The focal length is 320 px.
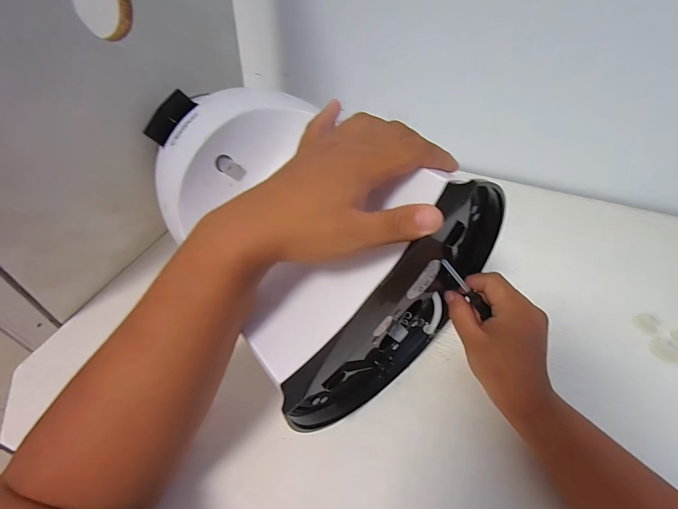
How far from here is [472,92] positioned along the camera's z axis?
95.3cm

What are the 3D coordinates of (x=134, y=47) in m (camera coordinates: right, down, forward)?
(-0.210, -0.211, 0.328)

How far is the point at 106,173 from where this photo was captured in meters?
0.341

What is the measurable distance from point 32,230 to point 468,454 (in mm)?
430

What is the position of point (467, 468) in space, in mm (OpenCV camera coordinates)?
(105, 176, 263)

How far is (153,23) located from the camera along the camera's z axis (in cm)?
33.5

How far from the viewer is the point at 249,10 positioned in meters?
0.526

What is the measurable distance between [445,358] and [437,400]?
1.78 inches

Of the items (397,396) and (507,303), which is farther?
(397,396)

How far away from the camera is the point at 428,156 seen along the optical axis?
195 mm

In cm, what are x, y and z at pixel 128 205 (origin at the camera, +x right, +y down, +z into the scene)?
(-24.7, -5.8, 37.6)

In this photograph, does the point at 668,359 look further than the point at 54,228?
Yes

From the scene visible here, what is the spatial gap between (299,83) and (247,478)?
0.618 m

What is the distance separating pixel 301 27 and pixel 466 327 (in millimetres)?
561

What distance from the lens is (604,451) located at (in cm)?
22.8

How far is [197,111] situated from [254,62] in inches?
15.06

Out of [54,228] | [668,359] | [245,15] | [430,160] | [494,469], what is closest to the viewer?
[430,160]

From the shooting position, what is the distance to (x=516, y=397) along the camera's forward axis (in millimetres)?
251

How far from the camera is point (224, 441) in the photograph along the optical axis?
27.6 cm

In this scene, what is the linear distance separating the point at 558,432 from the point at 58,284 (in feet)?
1.534

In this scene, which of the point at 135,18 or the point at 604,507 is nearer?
the point at 604,507

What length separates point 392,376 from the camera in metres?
0.316

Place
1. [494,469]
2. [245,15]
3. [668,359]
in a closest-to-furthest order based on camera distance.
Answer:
[494,469] < [668,359] < [245,15]
